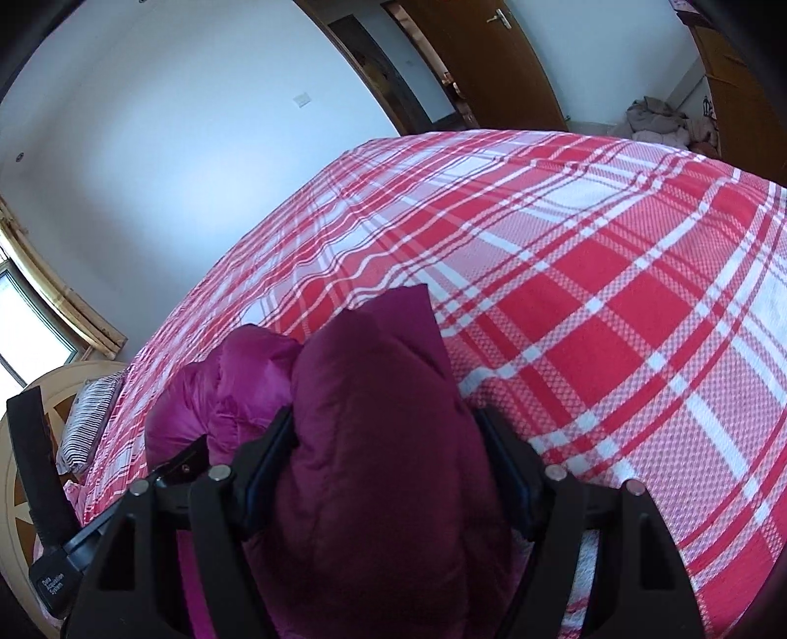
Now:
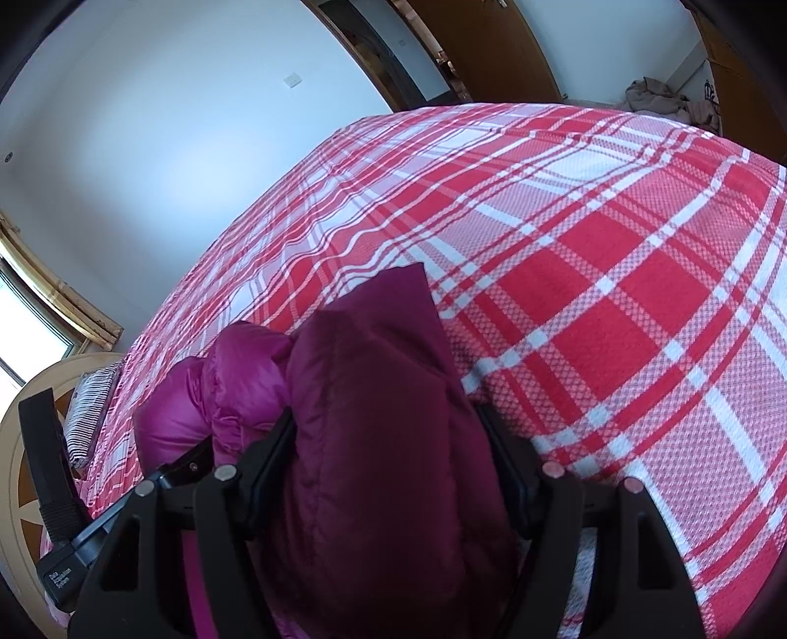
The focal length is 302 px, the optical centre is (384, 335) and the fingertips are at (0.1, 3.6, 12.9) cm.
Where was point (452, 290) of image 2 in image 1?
[456, 311]
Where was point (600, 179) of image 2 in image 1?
[594, 207]
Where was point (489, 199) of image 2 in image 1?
[491, 227]
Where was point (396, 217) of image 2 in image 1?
[404, 242]
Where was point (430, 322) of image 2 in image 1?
[434, 337]
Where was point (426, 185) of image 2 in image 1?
[433, 212]
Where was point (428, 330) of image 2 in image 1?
[432, 344]
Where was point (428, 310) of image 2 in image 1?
[433, 327]
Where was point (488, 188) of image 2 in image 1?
[491, 216]
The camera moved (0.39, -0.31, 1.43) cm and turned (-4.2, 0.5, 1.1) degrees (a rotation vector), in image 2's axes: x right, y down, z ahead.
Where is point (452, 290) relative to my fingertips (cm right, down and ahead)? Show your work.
Match in image 1: (456, 311)
Lens distortion: small
Corrected for the turn = (456, 311) rotated by (4.2, -0.5, -1.1) degrees = (453, 287)
Shift in y = 287 - 290 = -3 px, too small to triangulate
Depth ≈ 14.5 cm
Right of the camera = (x - centre x) * depth / focal length = (452 - 384) * 14.5 / 302 = 3.3 cm
Down from the camera = (y - centre y) * depth / focal length = (290 - 335) * 14.5 / 302 = -2.2 cm
From the fingertips = (right, down, depth) - fingertips = (3.3, -2.2, 14.5) - (0.1, 3.6, 12.9) = (3.2, -5.8, 1.6) cm
Would the fingertips close on that exact spot? no
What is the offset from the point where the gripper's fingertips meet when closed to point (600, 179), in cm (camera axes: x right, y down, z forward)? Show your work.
Match in image 1: (594, 207)
Lens distortion: too large to triangulate
Depth ≈ 12.4 cm
Right of the camera ≈ 12.6 cm
Down from the camera ≈ -9.1 cm
From the fingertips = (right, down, depth) - fingertips = (12.6, -9.1, 12.4) - (0.1, 3.6, 12.9) = (12.5, -12.7, -0.5) cm
Would the fingertips close on that exact spot? no
